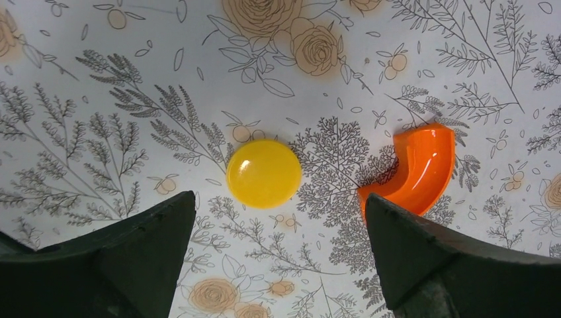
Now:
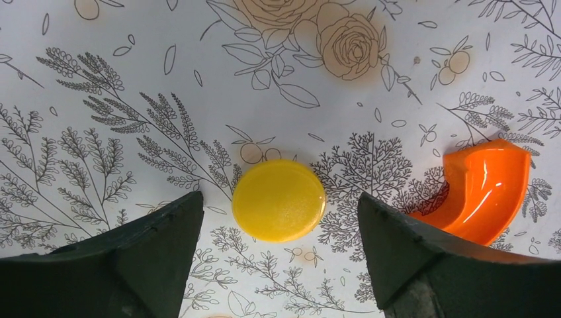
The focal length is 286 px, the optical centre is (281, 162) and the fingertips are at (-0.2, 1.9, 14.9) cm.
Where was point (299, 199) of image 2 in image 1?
[280, 172]
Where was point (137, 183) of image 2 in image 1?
[149, 159]
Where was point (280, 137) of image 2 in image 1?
[264, 120]
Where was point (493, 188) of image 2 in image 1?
[432, 161]
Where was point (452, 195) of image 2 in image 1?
[402, 169]
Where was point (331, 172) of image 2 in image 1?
[305, 149]
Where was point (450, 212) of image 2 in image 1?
[400, 182]
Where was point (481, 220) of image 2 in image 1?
[424, 188]
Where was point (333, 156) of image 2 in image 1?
[306, 136]
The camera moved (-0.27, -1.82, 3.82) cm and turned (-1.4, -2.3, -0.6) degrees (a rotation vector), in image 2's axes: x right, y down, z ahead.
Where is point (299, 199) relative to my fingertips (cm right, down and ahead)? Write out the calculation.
Match in image 1: (280, 172)
Lens distortion: small
Corrected for the turn = (280, 172) rotated by (1.4, 2.3, 0.6) degrees = (291, 165)
Disparity in y = 165 - 199 = -34 px
Pixels from centre = 165 - 162 = 3 px
Depth = (focal length * move down - pixels from centre * move ahead) / disparity = (286 * (-1.82) - 3 * 3.82) / (-34) = (-520.52 - 11.46) / (-34) = -531.98 / (-34) = 15.6 cm
Right of the camera = (x - centre x) * depth / focal length = (299 - 281) * 15.6 / 286 = 1.0 cm
Down from the camera = (y - centre y) * depth / focal length = (199 - 162) * 15.6 / 286 = 2.0 cm
Offset = (right, down, depth) - fingertips = (1.0, 2.0, 15.6) - (-0.2, 1.9, 14.9) = (1.2, 0.1, 0.7) cm
Would the fingertips close on that exact spot? yes
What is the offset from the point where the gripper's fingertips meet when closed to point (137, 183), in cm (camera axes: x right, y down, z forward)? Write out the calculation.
Match in image 1: (149, 159)
Lens distortion: small
Corrected for the turn = (149, 159) rotated by (1.4, 2.3, 0.6) degrees = (163, 151)
Disparity in y = 151 - 183 = -32 px
Pixels from centre = 151 - 162 = -11 px
Depth = (focal length * move down - pixels from centre * move ahead) / disparity = (286 * (-1.82) - (-11) * 3.82) / (-32) = (-520.52 - (-42.02)) / (-32) = -478.5 / (-32) = 15.0 cm
Right of the camera = (x - centre x) * depth / focal length = (137 - 281) * 15.0 / 286 = -7.6 cm
Down from the camera = (y - centre y) * depth / focal length = (183 - 162) * 15.0 / 286 = 1.1 cm
Offset = (right, down, depth) - fingertips = (-7.6, 1.1, 15.0) - (-0.2, 1.9, 14.9) = (-7.4, -0.8, 0.1) cm
Would the fingertips close on that exact spot? no
